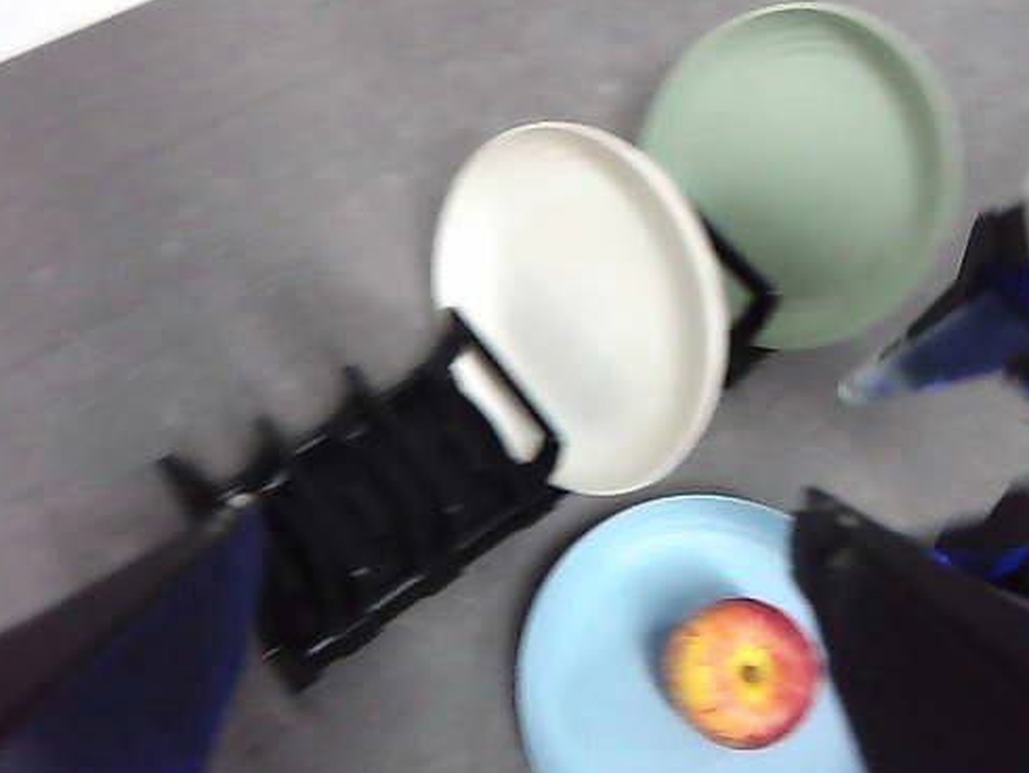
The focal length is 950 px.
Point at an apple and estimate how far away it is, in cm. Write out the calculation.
Position in the image: (740, 664)
Edge pixels: (689, 723), (790, 622)
Size in pixels = √((790 - 689)² + (723 - 622)²) = 143 px
Real size ≈ 6.9 cm
Depth = focal length × real size / size in pixels = 950 × 6.9 / 143 = 45.8 cm
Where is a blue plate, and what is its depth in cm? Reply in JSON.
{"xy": [620, 761], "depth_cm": 48.9}
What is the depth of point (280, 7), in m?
0.769
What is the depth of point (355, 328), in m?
0.620
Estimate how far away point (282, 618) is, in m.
0.501
